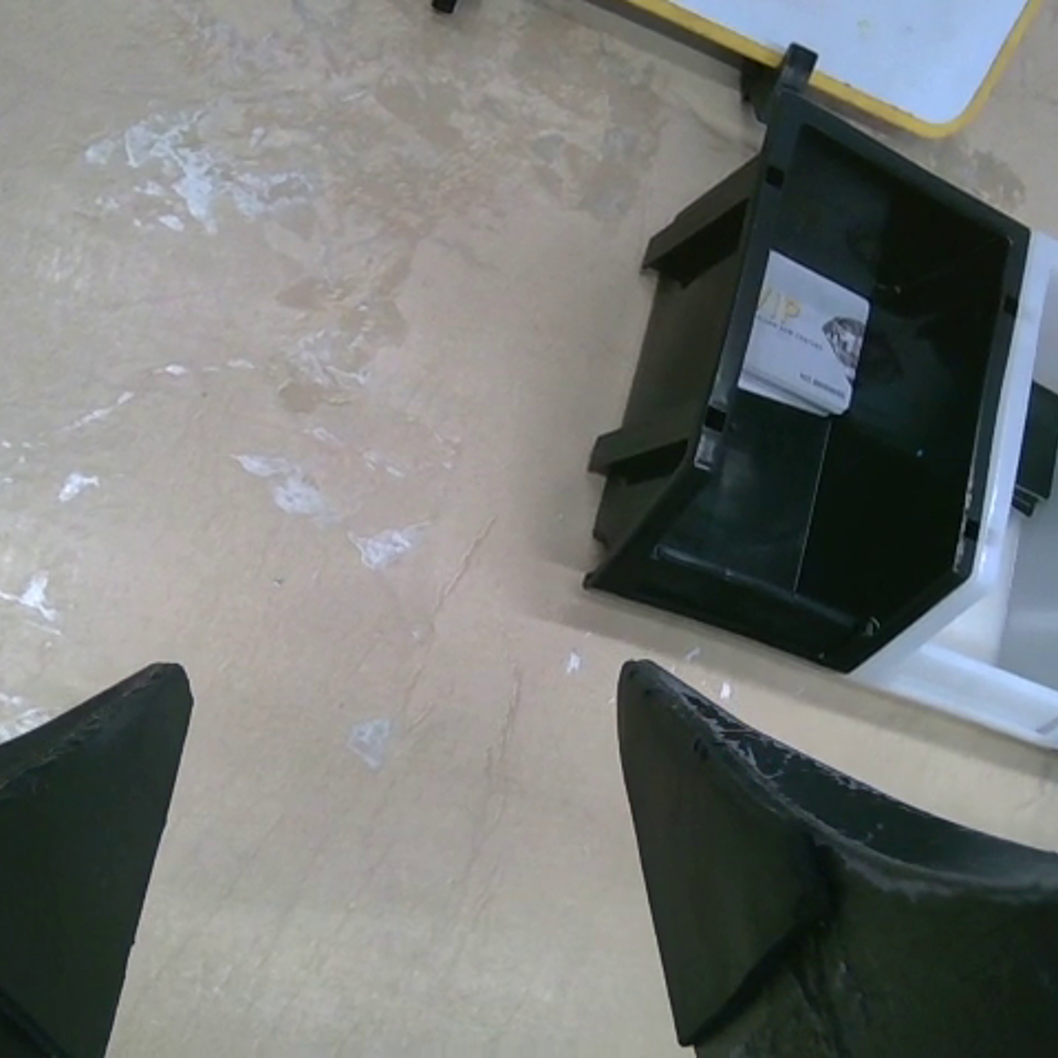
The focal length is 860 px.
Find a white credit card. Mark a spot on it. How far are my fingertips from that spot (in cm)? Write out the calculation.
Where the fingertips would meet: pixel (399, 681), depth ≈ 14.8 cm
White credit card: pixel (812, 320), depth ≈ 37.1 cm
Ahead = object depth - fingertip depth = 37.1 - 14.8 = 22.3 cm
Right of the fingertips ≈ 16.7 cm
Down from the fingertips ≈ -11.9 cm
Straight-line distance = sqrt(ahead^2 + right^2 + down^2) = sqrt(22.3^2 + 16.7^2 + (-11.9)^2) = 30.3 cm
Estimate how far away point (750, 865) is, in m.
0.086
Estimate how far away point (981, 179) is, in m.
0.427
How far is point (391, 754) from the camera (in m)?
0.311
